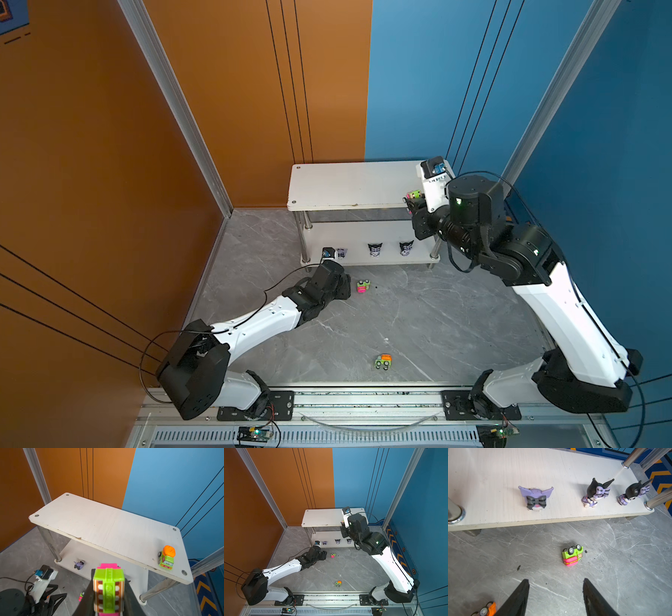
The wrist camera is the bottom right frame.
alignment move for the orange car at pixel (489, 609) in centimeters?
Roughly 10.0 centimetres to the left and 7.6 centimetres down.

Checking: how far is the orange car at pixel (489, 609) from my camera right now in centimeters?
14.2 centimetres from the camera.

